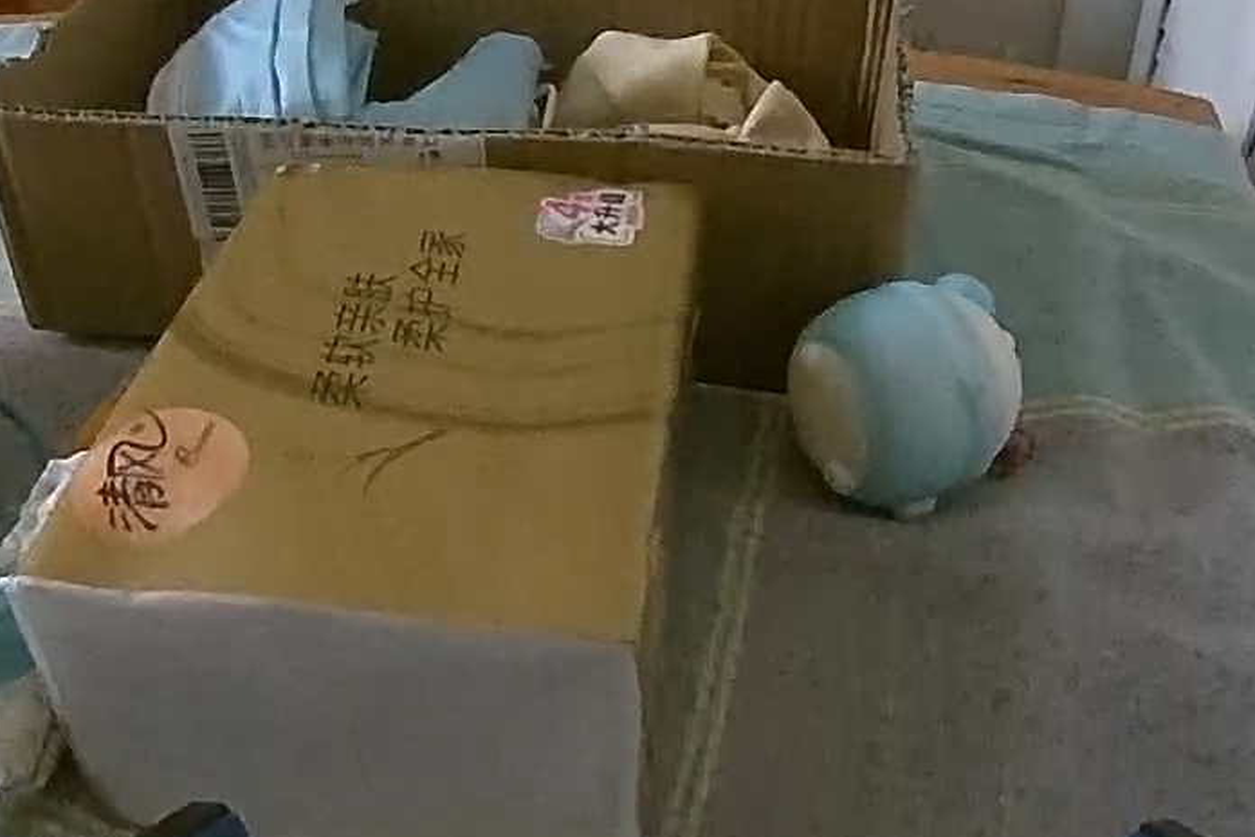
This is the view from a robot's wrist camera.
> If each half of the frame held a separate inventory, which half's inventory, right or left, would be missing the light blue plush toy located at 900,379?
Left.
> Suppose I mirror this picture across its vertical axis. Would the light blue plush toy then appear on the left or right?
Left.
> Is it false that the cardboard box located at 339,583 is bigger than the light blue plush toy in real life?
No.
